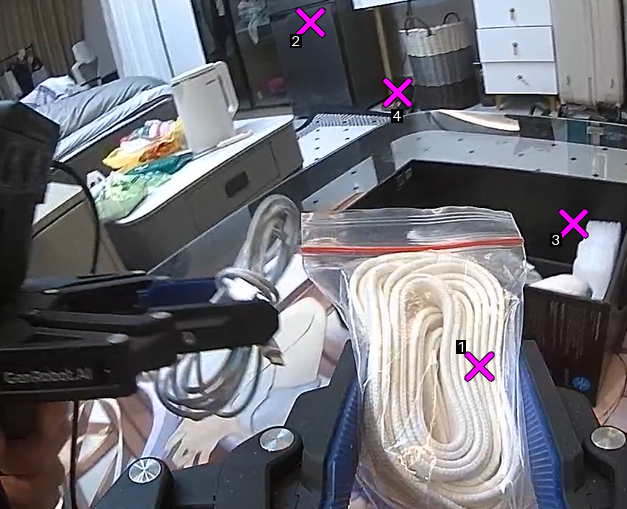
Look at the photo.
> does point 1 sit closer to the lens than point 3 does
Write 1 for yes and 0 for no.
1
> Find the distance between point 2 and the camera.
around 88.0 inches
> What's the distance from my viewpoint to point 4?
around 94.4 inches
